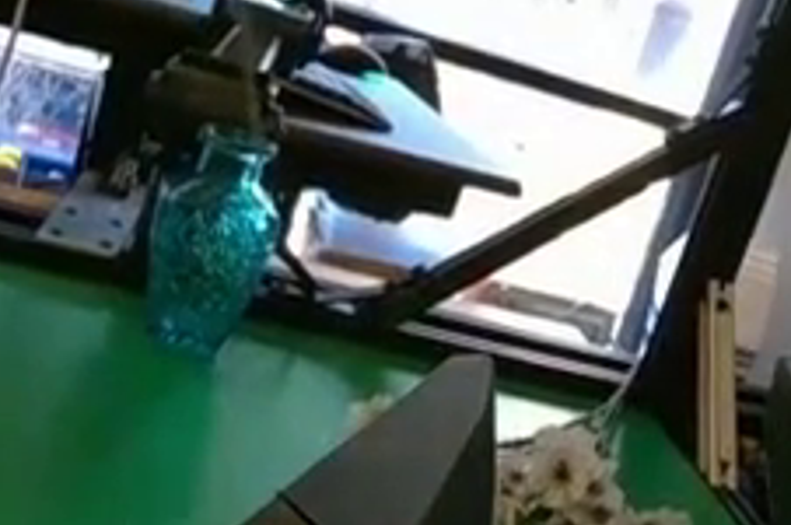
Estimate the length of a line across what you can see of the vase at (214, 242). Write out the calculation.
Real span: about 7.6 cm
Opposite edges: (150, 229), (270, 254)
Span in pixels = sqrt((270 - 150)^2 + (254 - 229)^2) = 123 px
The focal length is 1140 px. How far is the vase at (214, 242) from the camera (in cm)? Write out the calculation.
Depth = focal length * real span / span in pixels = 1140 * 7.6 / 123 = 70.4 cm
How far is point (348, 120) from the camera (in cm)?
116.8
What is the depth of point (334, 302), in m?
0.814
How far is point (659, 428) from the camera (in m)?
0.862
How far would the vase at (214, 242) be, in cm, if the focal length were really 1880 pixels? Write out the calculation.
Depth = focal length * real span / span in pixels = 1880 * 7.6 / 123 = 116.2 cm
